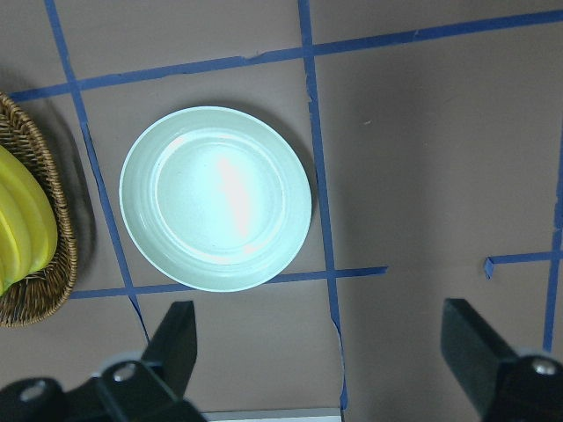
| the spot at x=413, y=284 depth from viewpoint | 0.458 m |
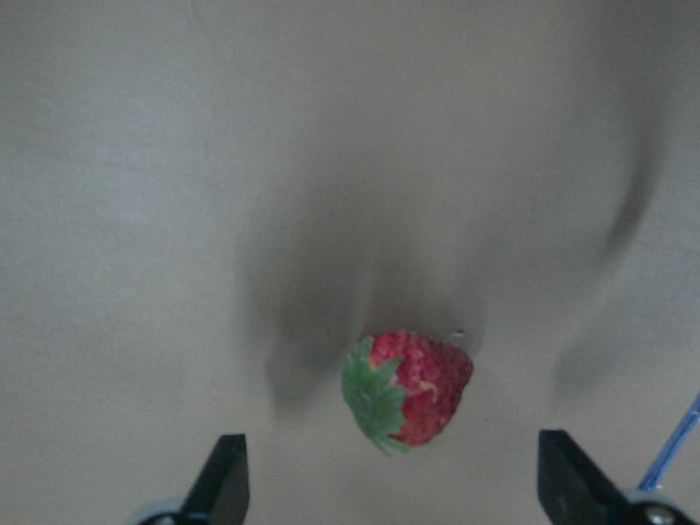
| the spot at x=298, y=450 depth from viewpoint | 0.169 m |
